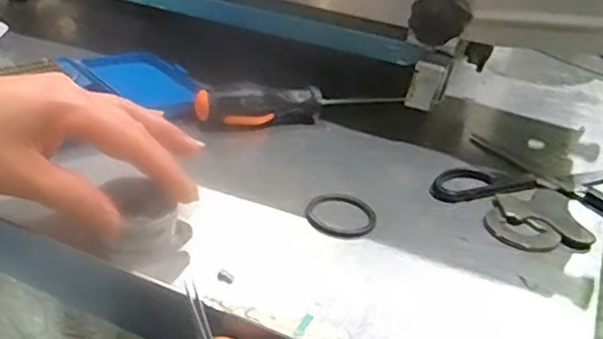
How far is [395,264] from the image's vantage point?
0.347 meters

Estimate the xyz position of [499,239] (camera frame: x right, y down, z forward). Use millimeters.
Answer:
(116, 43, 380)

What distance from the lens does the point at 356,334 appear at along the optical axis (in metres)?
0.294

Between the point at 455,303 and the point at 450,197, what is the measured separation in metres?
0.097

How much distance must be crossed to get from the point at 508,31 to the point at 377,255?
0.209m

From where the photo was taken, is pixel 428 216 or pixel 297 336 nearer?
pixel 297 336

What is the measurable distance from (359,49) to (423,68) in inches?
2.80

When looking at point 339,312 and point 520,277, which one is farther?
point 520,277

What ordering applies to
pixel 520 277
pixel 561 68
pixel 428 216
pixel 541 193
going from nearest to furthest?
1. pixel 520 277
2. pixel 428 216
3. pixel 541 193
4. pixel 561 68

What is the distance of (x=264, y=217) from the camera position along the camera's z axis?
14.29 inches

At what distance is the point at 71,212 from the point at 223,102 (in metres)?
0.173

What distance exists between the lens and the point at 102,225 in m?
0.303

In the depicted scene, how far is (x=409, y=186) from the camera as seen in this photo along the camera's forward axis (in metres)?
0.416

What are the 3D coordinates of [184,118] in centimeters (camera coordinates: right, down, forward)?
(-8.8, -3.9, 45.0)

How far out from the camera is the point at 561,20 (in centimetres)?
44.4

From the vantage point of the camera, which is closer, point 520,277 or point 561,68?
point 520,277

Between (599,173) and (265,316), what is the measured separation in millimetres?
301

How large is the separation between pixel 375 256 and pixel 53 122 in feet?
0.623

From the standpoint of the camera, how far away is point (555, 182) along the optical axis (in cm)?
44.7

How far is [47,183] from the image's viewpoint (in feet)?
0.927

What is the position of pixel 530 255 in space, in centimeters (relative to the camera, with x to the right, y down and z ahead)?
(12.9, 5.1, 37.0)

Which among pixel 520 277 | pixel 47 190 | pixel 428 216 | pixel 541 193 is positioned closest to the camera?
pixel 47 190

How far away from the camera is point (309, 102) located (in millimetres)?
470
